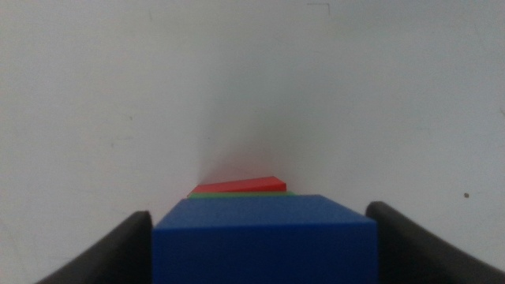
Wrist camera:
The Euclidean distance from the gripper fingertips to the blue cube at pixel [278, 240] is 0.8 inches.
